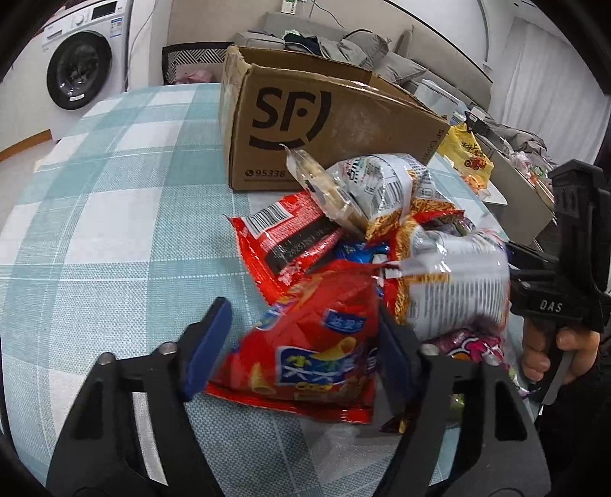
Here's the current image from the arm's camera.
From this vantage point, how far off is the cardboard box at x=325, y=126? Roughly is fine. 20 cm
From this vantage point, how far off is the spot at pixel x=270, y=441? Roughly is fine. 11 cm
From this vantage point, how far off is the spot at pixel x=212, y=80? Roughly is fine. 171 cm
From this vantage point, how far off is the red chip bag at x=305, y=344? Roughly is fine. 10 cm
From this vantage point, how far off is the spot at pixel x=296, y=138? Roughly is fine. 20 cm
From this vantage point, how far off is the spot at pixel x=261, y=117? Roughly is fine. 18 cm
